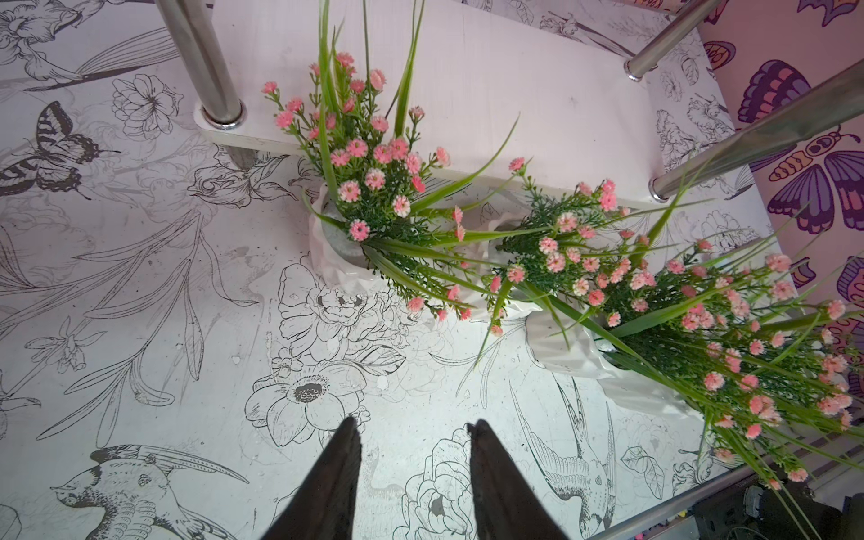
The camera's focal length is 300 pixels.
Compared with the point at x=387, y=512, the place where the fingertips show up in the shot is higher.
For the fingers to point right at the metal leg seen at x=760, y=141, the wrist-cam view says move up.
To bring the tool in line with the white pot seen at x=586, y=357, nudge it right.
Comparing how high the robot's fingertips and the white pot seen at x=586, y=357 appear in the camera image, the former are lower.
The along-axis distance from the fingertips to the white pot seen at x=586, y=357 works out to 147 millimeters.
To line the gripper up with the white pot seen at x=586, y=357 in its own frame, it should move 153 millimeters to the right and 106 millimeters down.
